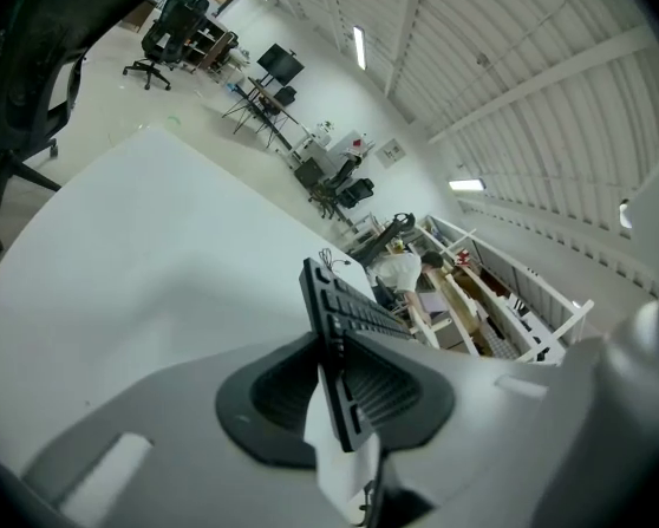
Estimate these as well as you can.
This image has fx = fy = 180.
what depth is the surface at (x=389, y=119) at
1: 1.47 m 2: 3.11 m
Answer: 2
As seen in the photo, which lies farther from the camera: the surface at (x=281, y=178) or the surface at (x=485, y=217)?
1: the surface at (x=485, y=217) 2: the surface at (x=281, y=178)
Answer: 1
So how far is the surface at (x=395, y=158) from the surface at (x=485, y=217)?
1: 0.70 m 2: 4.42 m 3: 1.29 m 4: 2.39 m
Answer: 4
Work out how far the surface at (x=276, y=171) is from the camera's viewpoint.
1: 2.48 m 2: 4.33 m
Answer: 1
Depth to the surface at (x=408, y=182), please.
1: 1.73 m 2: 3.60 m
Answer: 2
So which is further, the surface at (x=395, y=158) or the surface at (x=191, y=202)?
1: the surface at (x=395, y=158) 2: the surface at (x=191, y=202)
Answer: 1
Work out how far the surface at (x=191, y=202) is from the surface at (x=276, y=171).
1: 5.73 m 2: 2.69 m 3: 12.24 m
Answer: 2
